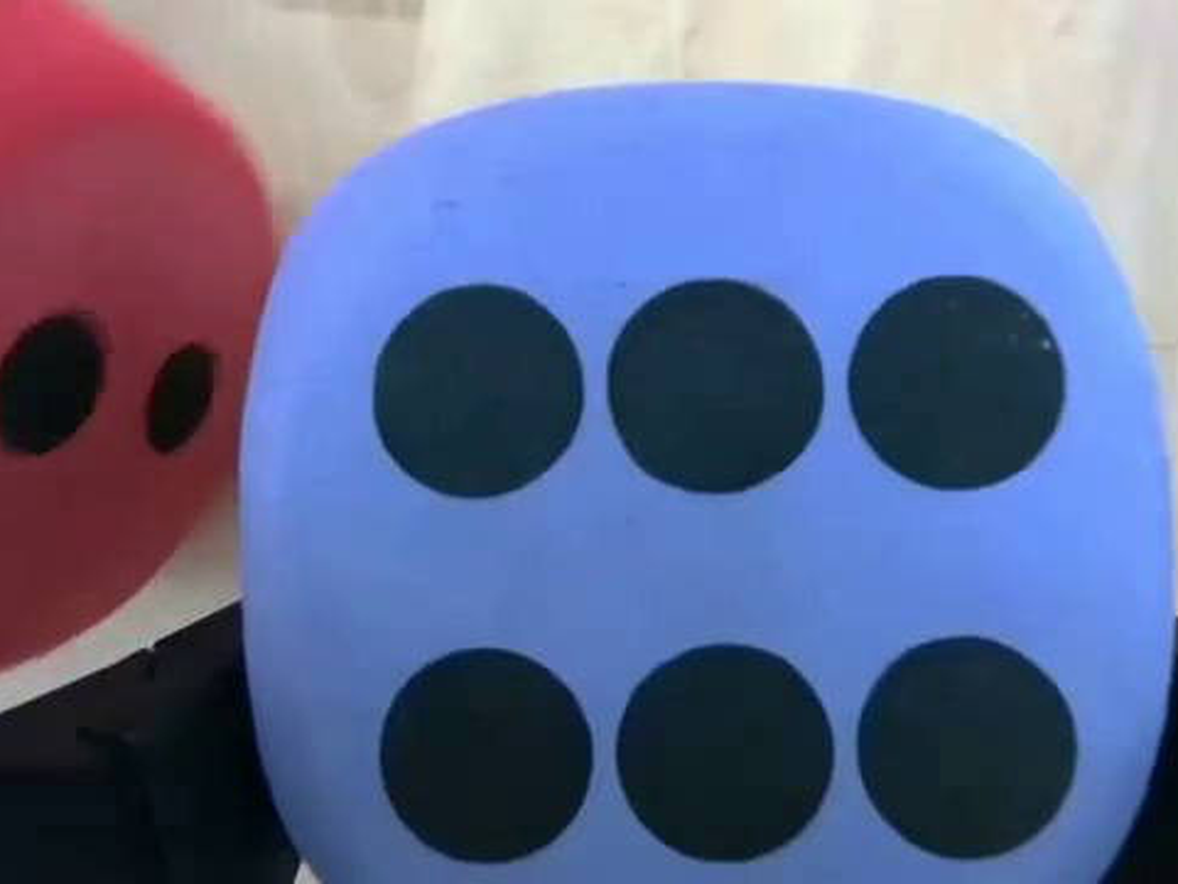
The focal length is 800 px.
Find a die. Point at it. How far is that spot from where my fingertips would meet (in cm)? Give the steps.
Where the fingertips would meet: at (668, 585), depth: about 10.9 cm
Die: at (293, 713), depth: about 6.6 cm
Forward = object depth - fingertip depth = 6.6 - 10.9 = -4.3 cm
Right of the fingertips: about -3.5 cm
Down from the fingertips: about 0.3 cm
Distance = sqrt(forward^2 + right^2 + down^2) = sqrt((-4.3)^2 + (-3.5)^2 + 0.3^2) = 5.6 cm
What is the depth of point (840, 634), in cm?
6.2
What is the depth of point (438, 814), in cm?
6.4
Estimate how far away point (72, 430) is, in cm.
9.9
